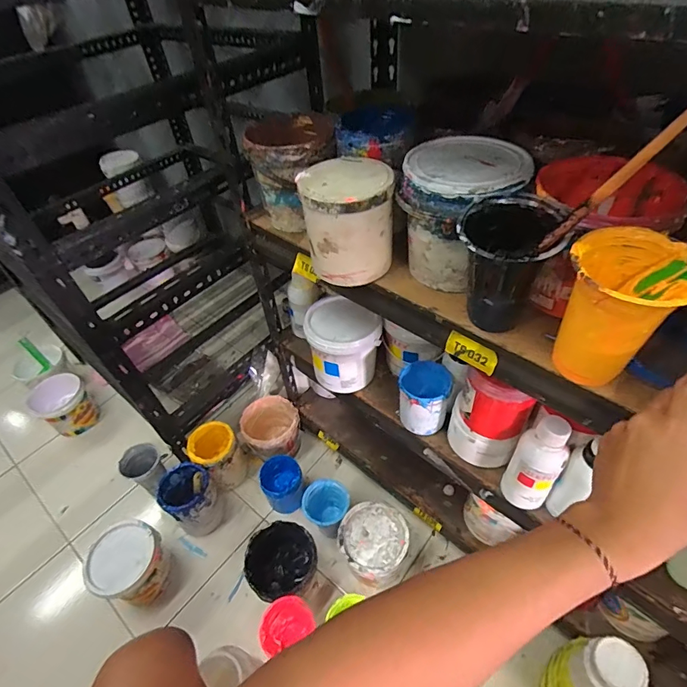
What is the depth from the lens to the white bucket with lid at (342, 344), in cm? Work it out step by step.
Edge pixels: (342, 296), (342, 394)
Physical size parallel to the image plane ≈ 16.7 cm
Apparent size = 394 - 296 = 98 px
Focal length ≈ 420 px
Depth = focal length · physical size / apparent size = 420 · 16.7 / 98 = 71.6 cm
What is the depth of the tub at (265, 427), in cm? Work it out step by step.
Edge pixels: (264, 396), (264, 460)
Physical size parallel to the image plane ≈ 15.5 cm
Apparent size = 460 - 396 = 64 px
Depth = focal length · physical size / apparent size = 420 · 15.5 / 64 = 101.7 cm
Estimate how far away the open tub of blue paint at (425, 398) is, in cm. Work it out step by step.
Edge pixels: (425, 360), (425, 436)
Physical size parallel to the image plane ≈ 11.6 cm
Apparent size = 436 - 360 = 76 px
Depth = focal length · physical size / apparent size = 420 · 11.6 / 76 = 64.1 cm
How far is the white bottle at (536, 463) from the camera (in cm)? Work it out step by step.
Edge pixels: (560, 417), (514, 506)
Physical size parallel to the image plane ≈ 12.9 cm
Apparent size = √((560 - 514)² + (506 - 417)²) = 100 px
Depth = focal length · physical size / apparent size = 420 · 12.9 / 100 = 54.2 cm
